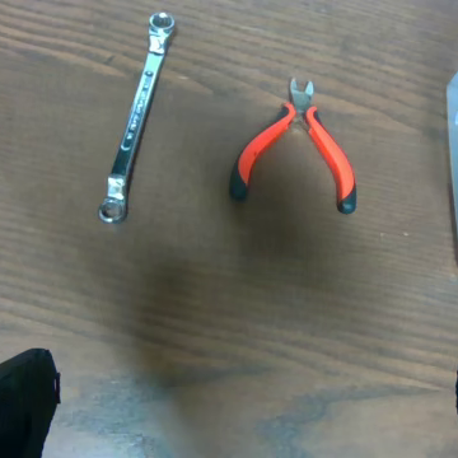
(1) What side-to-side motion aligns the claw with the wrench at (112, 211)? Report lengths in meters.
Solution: left 0.090
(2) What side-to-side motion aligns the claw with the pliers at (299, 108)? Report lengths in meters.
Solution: right 0.031
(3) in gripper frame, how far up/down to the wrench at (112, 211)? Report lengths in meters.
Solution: down 0.031
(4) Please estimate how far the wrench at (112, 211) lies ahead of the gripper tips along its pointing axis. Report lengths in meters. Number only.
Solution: 0.164
